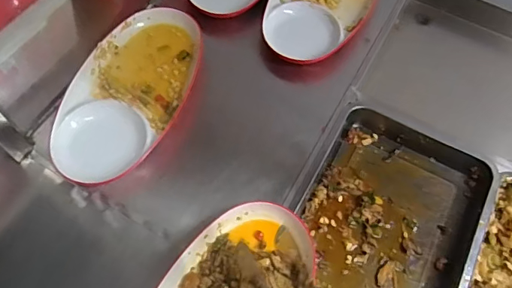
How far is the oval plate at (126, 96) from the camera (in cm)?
72.5
